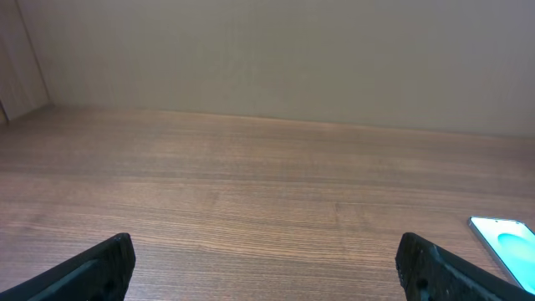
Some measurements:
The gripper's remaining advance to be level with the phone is 7.3 in.
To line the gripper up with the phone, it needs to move 11.7 in to the right.
